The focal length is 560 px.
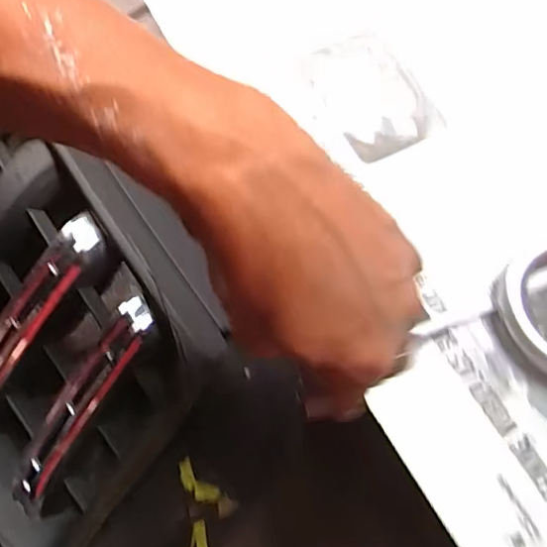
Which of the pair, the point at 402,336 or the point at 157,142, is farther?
the point at 402,336

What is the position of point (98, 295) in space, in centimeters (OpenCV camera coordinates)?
(-10.6, 1.4, 33.0)

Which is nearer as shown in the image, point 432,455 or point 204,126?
point 204,126

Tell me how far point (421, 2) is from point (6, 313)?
49.4 cm

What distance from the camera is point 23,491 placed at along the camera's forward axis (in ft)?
0.986

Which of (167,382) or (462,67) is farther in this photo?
(462,67)

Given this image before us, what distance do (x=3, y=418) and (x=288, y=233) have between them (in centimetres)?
23.3

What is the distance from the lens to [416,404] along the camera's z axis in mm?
364

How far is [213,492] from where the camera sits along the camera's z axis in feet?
1.140

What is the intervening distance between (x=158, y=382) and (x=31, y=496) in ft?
0.322

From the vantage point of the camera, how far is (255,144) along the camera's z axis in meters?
0.193

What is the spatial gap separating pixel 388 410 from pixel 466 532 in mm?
81

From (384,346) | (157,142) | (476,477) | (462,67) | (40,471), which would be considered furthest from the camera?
(462,67)

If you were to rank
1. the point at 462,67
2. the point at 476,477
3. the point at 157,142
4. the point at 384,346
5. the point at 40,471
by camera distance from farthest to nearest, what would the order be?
the point at 462,67
the point at 476,477
the point at 40,471
the point at 384,346
the point at 157,142

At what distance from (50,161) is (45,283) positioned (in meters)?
0.082

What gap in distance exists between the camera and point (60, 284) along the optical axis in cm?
32.5

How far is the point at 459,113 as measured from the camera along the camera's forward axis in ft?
2.038

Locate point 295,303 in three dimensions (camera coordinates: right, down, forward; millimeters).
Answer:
(7, 11, 205)

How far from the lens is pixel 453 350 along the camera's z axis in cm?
37.9

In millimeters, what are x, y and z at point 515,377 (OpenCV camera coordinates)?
(152, 67, 376)

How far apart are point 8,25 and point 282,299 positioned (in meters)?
0.133

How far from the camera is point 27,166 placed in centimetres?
34.4

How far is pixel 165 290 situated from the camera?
33.2 centimetres
